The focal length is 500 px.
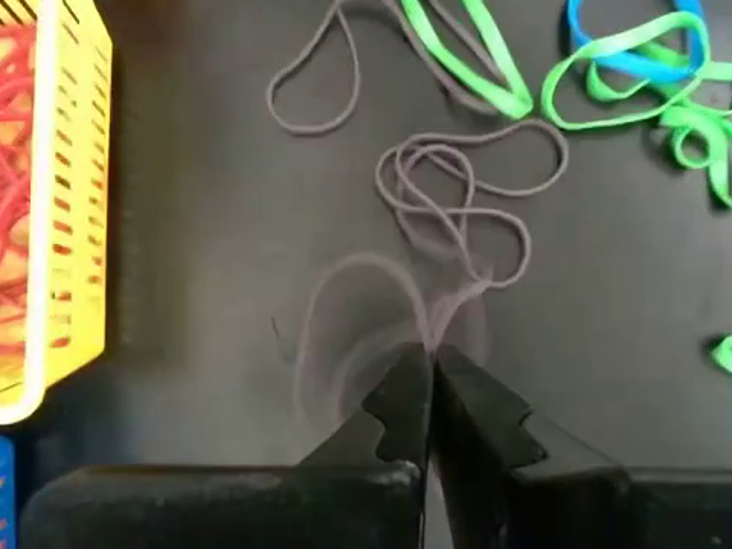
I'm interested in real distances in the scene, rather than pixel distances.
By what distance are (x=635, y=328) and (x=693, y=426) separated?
45 millimetres

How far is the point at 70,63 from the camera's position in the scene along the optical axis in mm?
158

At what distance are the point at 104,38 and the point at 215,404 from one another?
0.471ft

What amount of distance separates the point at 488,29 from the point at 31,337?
7.64 inches

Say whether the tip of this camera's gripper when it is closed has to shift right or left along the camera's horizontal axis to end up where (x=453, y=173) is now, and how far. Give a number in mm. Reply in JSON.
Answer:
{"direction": "right", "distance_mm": 20}

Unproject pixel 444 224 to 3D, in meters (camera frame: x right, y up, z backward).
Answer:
(0.032, 0.020, -0.196)

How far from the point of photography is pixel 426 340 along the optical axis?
19.2 cm

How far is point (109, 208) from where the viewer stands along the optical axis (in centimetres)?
19.6

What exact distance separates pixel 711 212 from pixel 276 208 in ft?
0.58

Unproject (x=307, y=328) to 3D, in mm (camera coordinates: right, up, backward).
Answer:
(-22, -21, -192)

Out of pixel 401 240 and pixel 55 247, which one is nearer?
pixel 55 247

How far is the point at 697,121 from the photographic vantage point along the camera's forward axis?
0.19 metres

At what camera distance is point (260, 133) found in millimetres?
200

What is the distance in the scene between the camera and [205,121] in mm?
200

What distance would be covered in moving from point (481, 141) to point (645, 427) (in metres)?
0.13

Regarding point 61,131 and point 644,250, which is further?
point 644,250

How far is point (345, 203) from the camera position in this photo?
0.20m

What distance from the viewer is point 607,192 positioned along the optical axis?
197 millimetres

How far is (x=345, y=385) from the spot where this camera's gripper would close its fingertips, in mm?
87

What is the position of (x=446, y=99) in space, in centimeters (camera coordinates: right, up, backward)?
(3.3, 7.1, -20.1)

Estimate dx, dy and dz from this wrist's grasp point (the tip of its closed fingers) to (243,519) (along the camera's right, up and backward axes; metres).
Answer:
(-0.024, 0.003, 0.073)

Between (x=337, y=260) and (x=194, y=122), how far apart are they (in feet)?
0.26

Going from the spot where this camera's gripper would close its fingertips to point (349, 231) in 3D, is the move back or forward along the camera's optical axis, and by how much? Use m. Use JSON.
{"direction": "forward", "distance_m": 0.087}

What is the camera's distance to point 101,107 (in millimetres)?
188
